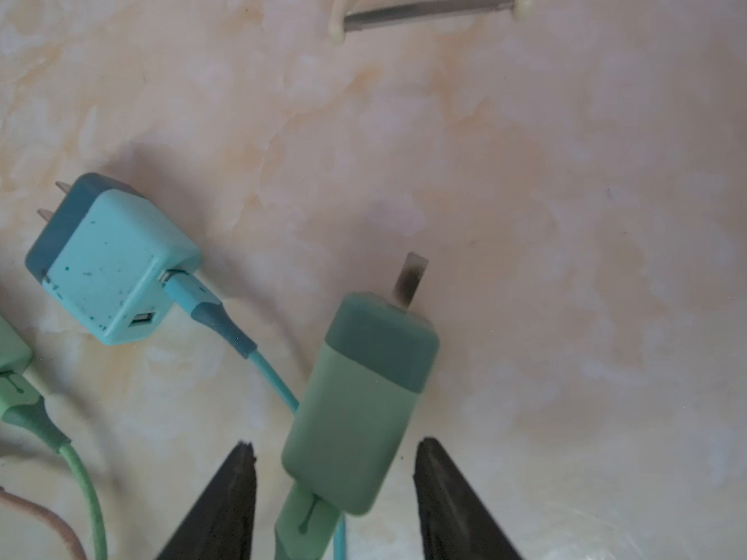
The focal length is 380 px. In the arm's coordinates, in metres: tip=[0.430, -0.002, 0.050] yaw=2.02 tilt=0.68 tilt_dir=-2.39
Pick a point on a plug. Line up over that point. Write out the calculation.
Plug: pixel (358, 397)
Spot straight below the gripper: (329, 461)
Offset right in the picture: about 0.008 m
Offset up in the picture: about 0.015 m
Picture right, in the arm's axes = (cos(yaw), sin(yaw)) = (cos(2.02), sin(2.02)) = (-0.434, 0.901)
Picture up, in the arm's axes = (-sin(yaw), cos(yaw)) = (-0.901, -0.434)
Move = offset right * picture right + offset up * picture up = 0.008 * (-0.434, 0.901) + 0.015 * (-0.901, -0.434) = (-0.017, 0.001) m
Target = tip + move = (0.430, -0.002) + (-0.017, 0.001) = (0.413, -0.001) m
Distance to move = sqrt((-0.017)^2 + 0.001^2) = 0.017 m
Lined up before the move (within 0.02 m)? 0.017 < 0.02, so yes
